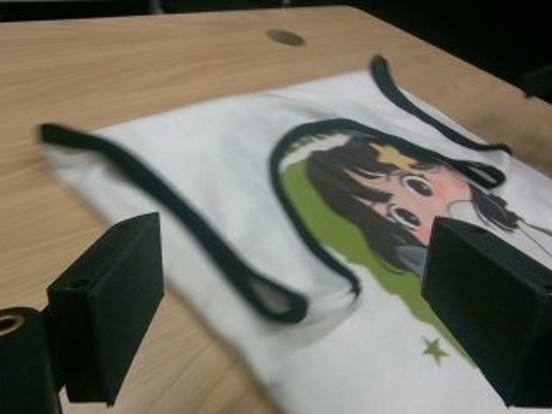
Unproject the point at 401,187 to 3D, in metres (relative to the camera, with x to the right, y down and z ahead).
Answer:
(0.089, -0.014, 0.273)

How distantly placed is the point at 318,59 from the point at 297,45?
0.036 metres

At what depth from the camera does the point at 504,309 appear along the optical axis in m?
0.075

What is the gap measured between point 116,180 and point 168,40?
223mm

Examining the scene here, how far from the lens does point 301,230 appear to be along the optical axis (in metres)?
0.215

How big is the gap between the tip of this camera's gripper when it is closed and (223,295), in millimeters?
75

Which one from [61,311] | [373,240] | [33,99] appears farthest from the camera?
[33,99]

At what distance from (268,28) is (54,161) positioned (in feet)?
1.106

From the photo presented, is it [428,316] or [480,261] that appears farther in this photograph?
[428,316]

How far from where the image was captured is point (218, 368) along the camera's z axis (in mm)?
151

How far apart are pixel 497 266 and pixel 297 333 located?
0.108 metres

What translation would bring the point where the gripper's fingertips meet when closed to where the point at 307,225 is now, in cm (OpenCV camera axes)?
(1.4, 0.4, 10.7)

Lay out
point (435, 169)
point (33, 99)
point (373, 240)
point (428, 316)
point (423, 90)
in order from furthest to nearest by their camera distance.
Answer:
point (423, 90), point (435, 169), point (33, 99), point (373, 240), point (428, 316)

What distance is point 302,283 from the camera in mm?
189

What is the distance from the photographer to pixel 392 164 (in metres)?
0.292

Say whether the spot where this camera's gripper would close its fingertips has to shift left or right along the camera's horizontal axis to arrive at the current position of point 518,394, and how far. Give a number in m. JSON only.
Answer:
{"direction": "right", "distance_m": 0.041}

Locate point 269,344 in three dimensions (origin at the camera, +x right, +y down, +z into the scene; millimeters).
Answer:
(-3, 59, 161)

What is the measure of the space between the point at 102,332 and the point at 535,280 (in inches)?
3.11

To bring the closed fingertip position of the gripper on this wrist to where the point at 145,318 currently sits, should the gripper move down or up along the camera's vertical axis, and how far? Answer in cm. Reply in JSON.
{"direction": "down", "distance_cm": 2.0}

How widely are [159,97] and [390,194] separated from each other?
0.189 m

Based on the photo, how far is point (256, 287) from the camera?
18.0cm

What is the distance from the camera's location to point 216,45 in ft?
1.266

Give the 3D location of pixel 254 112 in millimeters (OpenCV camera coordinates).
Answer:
(-17, -72, 287)

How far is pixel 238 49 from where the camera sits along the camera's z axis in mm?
392

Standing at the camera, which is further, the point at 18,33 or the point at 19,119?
the point at 18,33

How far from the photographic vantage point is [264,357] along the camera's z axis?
0.514ft

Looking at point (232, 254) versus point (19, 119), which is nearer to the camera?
point (232, 254)
